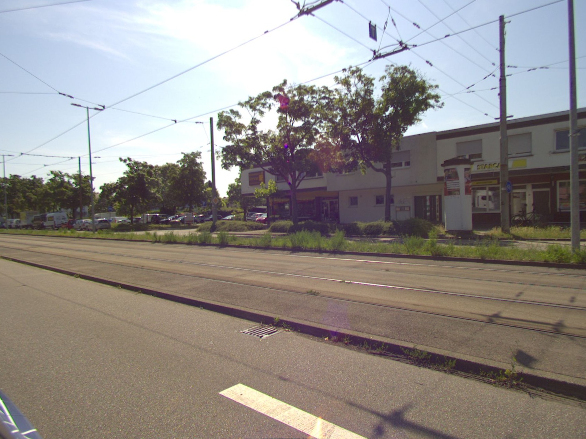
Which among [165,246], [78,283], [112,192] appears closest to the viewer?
[78,283]

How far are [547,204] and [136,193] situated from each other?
42.0 metres

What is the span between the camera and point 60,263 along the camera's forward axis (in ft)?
42.5

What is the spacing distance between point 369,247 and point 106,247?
47.7ft

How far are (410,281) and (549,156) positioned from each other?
2115cm

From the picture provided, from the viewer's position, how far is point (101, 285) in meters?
8.89

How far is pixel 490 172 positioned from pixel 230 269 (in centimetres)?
2186

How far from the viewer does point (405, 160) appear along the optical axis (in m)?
29.1

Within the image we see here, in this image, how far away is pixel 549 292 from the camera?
6.21 m

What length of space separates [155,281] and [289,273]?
10.6 ft

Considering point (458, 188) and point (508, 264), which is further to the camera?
point (458, 188)

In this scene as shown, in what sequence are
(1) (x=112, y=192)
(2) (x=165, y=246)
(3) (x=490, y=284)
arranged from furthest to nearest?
(1) (x=112, y=192) → (2) (x=165, y=246) → (3) (x=490, y=284)

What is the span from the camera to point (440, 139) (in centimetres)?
2715

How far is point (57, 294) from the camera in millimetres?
7741

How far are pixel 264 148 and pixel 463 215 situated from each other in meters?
14.0

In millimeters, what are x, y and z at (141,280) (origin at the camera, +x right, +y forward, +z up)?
(-3697, 8880, -1458)

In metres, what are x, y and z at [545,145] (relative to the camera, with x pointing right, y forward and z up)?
(15.86, 23.06, 4.55)

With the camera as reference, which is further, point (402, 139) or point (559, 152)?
point (402, 139)

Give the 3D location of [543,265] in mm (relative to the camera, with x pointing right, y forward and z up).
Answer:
(5990, 8799, -1071)

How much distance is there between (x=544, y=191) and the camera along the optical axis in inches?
1007

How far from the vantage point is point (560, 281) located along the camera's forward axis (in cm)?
712

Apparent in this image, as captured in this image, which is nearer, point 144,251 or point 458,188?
point 144,251

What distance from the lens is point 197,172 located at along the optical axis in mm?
47597
